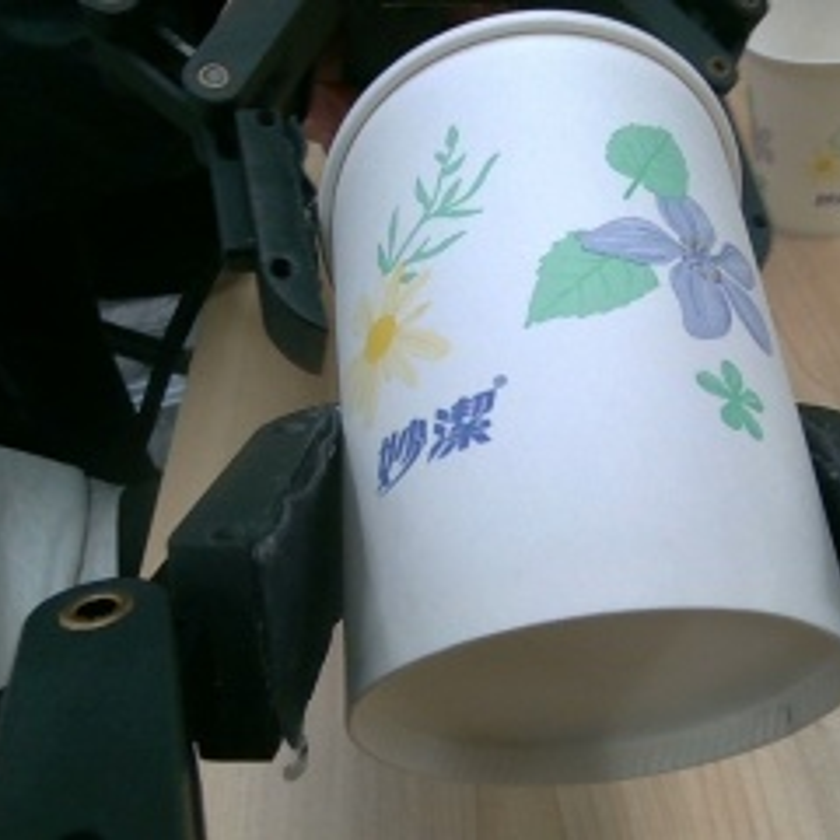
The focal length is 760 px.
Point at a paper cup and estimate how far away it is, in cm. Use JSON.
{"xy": [600, 628], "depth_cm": 6.4}
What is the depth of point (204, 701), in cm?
6.8
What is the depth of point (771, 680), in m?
0.077
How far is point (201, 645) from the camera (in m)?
0.066
